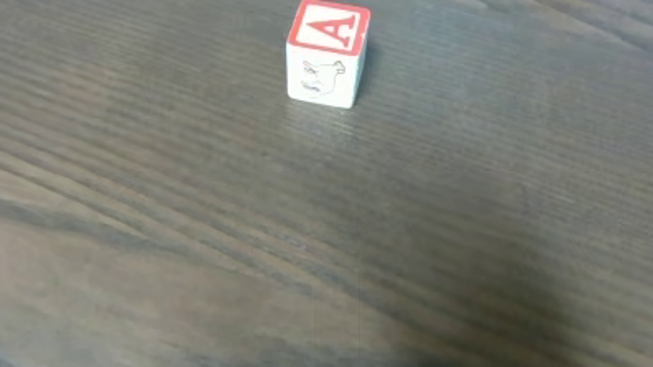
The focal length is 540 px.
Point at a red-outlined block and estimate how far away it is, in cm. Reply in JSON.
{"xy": [329, 28], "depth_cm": 22.0}
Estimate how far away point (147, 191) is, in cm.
21.8
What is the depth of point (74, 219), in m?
0.212
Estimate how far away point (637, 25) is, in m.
0.269
